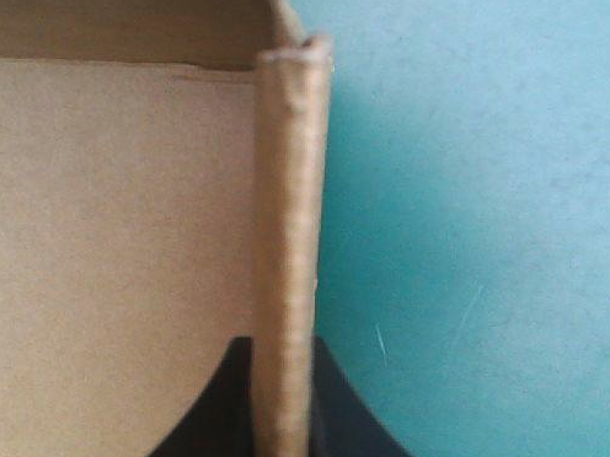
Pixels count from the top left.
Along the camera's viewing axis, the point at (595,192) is 18.5cm out.
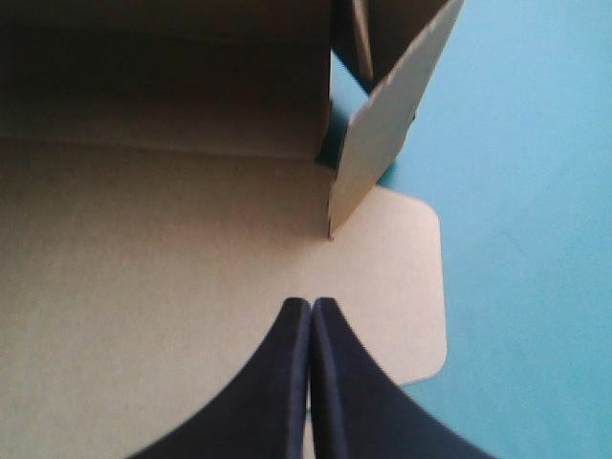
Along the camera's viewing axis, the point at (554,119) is 40.5cm out.
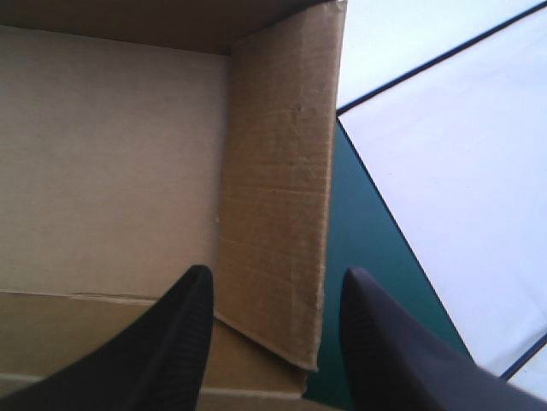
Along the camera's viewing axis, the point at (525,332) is 35.6cm out.
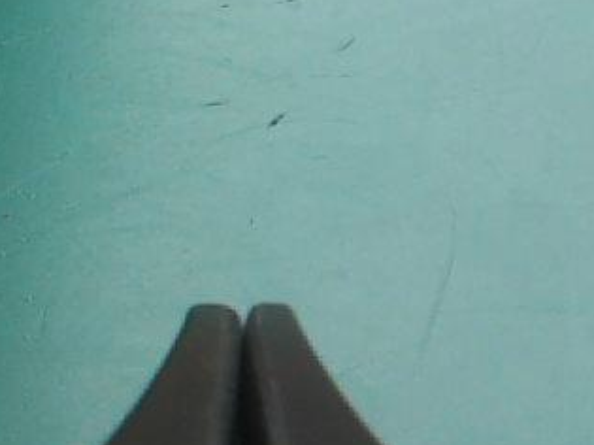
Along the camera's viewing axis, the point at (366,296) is 24.7cm out.
